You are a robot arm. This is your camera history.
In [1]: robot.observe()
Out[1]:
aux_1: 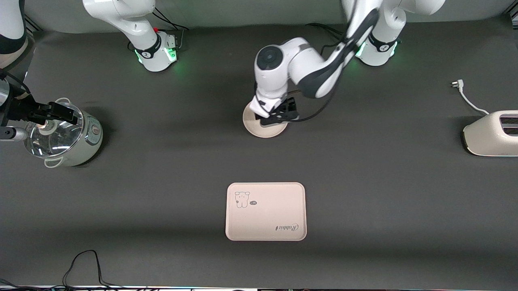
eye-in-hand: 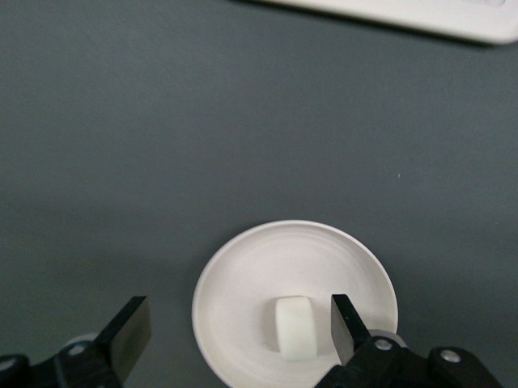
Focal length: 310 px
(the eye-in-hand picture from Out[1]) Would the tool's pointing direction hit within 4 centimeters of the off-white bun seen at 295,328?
No

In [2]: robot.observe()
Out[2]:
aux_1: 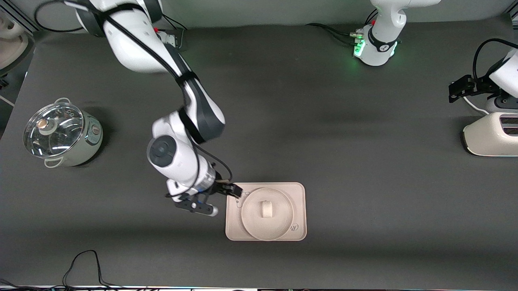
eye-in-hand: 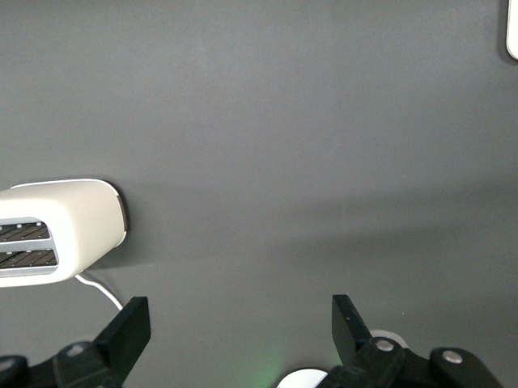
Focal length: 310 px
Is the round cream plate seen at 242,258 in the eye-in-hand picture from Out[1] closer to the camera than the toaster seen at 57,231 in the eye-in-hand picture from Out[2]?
Yes

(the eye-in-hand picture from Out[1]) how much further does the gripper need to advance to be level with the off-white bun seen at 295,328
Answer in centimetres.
Around 13.7 centimeters

